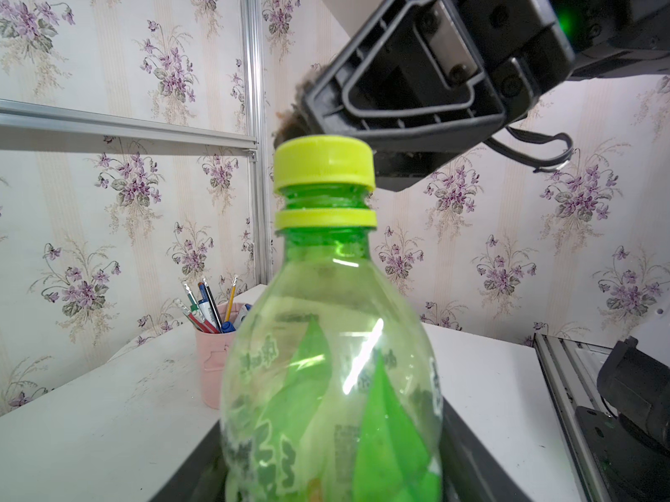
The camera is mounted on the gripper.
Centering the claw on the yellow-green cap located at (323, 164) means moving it 0.5 centimeters to the left and 7.3 centimeters up.
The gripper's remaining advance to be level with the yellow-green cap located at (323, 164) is 1.1 centimeters.
